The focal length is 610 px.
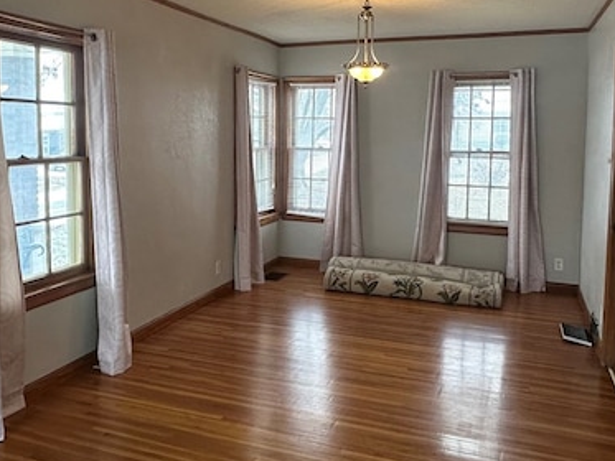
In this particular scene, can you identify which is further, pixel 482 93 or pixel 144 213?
pixel 482 93

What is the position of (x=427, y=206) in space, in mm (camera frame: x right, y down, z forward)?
(1201, -255, 6261)

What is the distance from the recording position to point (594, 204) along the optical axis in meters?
4.96

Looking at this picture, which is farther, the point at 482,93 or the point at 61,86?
the point at 482,93

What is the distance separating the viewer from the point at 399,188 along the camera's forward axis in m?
6.50

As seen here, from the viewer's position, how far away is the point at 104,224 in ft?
12.0

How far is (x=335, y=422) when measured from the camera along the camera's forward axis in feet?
11.0

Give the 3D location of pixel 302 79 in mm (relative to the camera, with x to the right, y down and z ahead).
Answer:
(-59, -1672, 6620)

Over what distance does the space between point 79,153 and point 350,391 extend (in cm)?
219

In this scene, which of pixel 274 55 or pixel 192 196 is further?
pixel 274 55

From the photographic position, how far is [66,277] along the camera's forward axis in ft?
12.1

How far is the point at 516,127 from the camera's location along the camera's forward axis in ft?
19.4

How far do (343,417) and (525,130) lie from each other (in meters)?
3.64

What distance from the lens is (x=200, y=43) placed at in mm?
4915

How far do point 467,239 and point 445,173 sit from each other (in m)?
0.71

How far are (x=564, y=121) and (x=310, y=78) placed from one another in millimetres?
2561

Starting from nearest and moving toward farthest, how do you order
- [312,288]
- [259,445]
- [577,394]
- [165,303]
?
[259,445] < [577,394] < [165,303] < [312,288]

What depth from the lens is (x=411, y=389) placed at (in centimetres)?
380

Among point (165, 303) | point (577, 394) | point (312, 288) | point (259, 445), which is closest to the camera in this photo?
point (259, 445)

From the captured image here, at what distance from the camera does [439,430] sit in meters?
3.31

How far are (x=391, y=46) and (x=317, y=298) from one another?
270 centimetres

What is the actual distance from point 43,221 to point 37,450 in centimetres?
125

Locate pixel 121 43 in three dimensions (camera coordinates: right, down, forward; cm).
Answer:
(-125, -125, 389)
